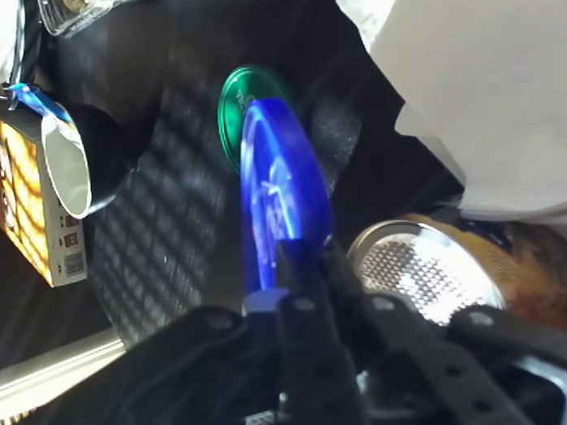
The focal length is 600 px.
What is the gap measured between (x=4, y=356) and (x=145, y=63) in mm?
982

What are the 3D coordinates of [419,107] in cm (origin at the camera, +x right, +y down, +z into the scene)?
(6.5, -5.1, 30.2)

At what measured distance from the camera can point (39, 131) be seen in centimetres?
70.6

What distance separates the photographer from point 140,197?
60.9 cm

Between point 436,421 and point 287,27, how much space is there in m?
0.33

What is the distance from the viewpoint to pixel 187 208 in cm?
53.8

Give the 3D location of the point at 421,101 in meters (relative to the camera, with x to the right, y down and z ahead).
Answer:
(0.065, -0.054, 0.300)

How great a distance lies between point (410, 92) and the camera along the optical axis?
303mm

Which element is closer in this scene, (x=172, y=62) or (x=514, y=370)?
(x=514, y=370)

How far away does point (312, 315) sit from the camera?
124mm

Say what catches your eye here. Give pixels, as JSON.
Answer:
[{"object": "blue lid", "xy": [279, 183]}]

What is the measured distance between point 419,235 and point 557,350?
0.464ft

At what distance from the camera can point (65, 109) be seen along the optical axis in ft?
1.73

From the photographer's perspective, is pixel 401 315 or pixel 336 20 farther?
pixel 336 20

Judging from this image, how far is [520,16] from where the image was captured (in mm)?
257

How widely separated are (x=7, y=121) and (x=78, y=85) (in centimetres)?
16.9

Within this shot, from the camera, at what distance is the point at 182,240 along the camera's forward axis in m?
0.56
